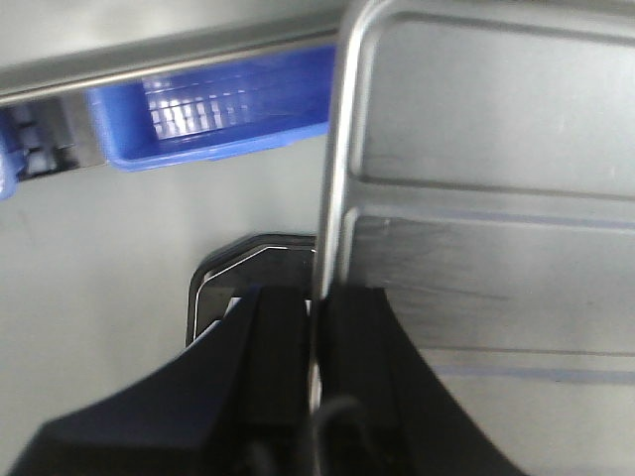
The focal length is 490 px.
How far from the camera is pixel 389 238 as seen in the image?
0.383ft

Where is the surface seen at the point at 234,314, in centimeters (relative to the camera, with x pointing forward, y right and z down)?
(10.1, -1.5, 2.1)

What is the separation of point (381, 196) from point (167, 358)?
3.149ft

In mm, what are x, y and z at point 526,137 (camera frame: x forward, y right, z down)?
(113, 50, -18)

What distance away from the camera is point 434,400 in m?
0.076

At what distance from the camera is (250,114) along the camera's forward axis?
910 mm

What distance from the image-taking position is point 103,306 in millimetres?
904

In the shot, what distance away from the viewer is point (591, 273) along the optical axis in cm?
12.5

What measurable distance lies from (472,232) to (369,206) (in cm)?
2.6

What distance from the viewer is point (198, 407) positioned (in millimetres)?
67

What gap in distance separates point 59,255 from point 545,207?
93.1cm

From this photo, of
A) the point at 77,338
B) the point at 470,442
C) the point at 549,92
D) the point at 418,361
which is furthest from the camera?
the point at 77,338

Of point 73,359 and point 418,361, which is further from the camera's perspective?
point 73,359

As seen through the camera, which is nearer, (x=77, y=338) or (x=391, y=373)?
(x=391, y=373)

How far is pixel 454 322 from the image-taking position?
12.6 centimetres

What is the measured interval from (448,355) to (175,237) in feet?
2.689

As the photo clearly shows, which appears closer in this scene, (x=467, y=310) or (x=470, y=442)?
(x=470, y=442)

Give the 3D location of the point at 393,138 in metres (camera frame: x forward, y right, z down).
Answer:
(0.110, 0.020, -0.017)

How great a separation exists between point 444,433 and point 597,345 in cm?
9.4

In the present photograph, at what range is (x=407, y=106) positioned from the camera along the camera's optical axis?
10.9cm

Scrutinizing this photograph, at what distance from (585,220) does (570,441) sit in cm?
7.6

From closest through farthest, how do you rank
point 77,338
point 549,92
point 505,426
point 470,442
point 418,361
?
point 470,442
point 418,361
point 549,92
point 505,426
point 77,338

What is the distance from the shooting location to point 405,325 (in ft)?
0.411
